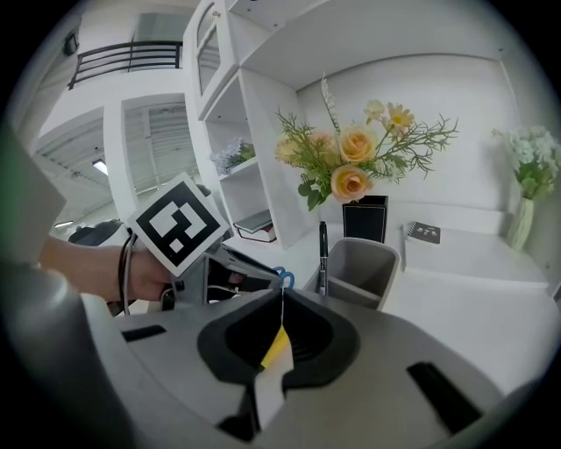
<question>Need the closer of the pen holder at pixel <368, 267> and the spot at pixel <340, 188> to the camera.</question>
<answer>The spot at pixel <340, 188></answer>
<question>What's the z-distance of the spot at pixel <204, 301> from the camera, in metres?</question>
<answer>About 0.102 metres</answer>
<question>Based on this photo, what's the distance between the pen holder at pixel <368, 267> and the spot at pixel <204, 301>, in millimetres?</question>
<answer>About 212 millimetres</answer>
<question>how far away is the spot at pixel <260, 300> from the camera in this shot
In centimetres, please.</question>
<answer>About 8.5 centimetres</answer>
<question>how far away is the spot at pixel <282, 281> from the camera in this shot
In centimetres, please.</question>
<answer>About 18.4 centimetres</answer>
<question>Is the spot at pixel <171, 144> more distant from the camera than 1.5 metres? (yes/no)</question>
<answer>Yes</answer>
